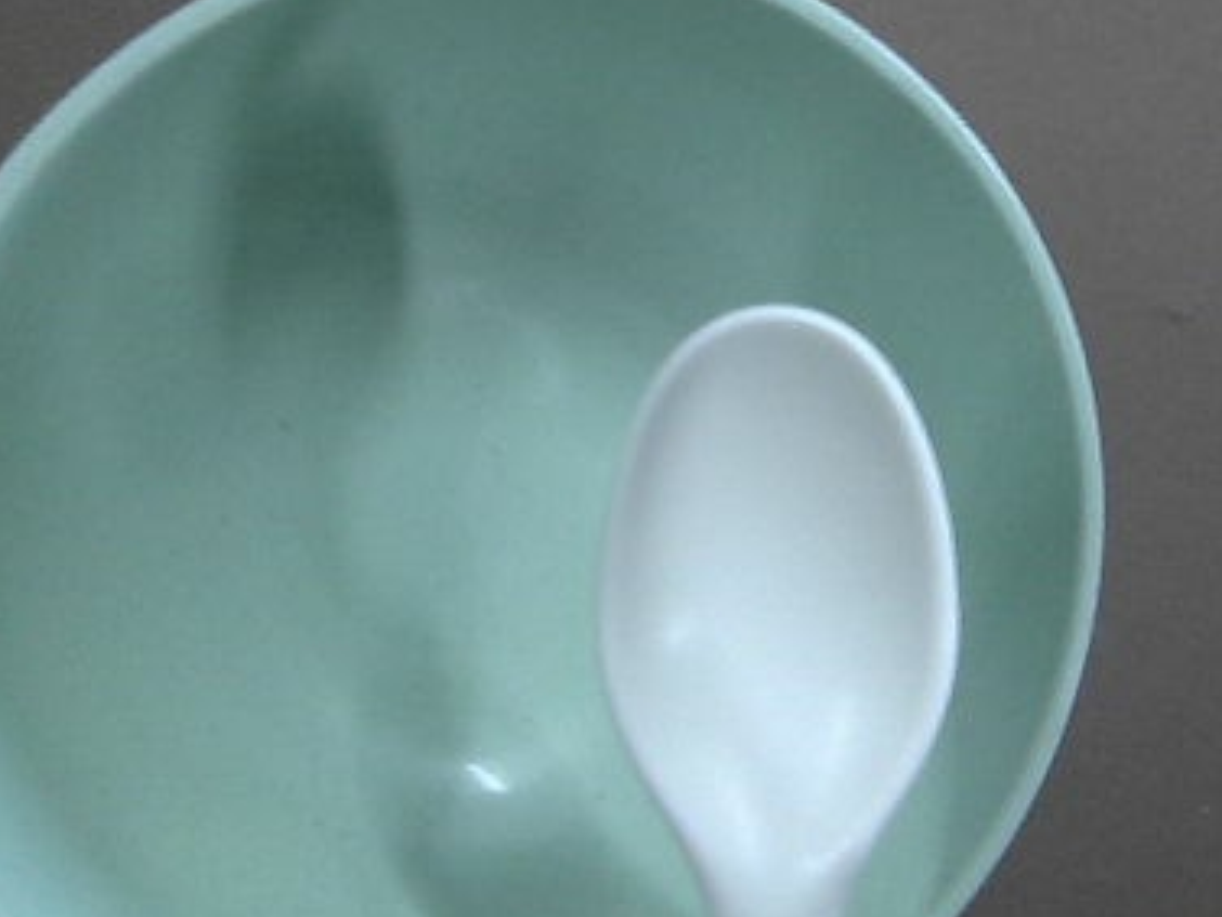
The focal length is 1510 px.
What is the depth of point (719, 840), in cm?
13.8
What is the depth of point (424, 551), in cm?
21.0
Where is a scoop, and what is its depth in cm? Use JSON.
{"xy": [781, 599], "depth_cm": 14.7}
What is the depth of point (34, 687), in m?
0.173
